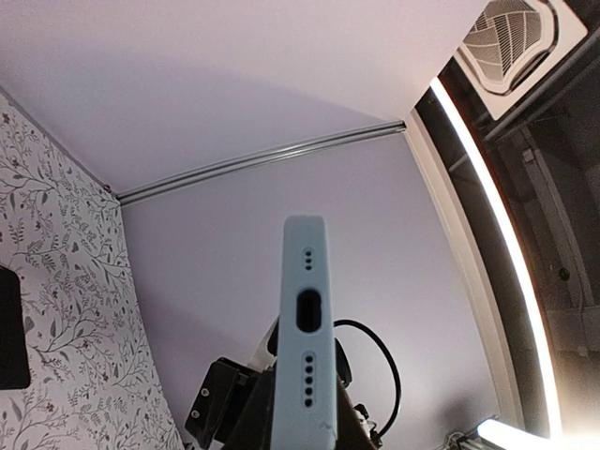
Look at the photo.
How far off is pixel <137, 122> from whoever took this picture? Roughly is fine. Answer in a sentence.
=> The range from the camera to pixel <137, 122> is 59 cm.
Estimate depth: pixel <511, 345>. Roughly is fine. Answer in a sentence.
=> Along the camera's viewing axis, pixel <511, 345> is 220 cm out.
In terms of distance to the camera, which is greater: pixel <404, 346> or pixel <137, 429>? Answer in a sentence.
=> Between pixel <404, 346> and pixel <137, 429>, the object deeper in the scene is pixel <404, 346>.
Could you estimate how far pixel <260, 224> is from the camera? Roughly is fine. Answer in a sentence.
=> Pixel <260, 224> sits 90 cm from the camera.
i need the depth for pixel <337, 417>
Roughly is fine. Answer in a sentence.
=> Pixel <337, 417> sits 6 cm from the camera.
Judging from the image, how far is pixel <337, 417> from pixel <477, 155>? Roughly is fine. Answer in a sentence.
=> A string stretched from pixel <337, 417> to pixel <477, 155> would measure 230 cm.
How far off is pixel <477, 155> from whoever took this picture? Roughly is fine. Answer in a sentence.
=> The depth of pixel <477, 155> is 194 cm.
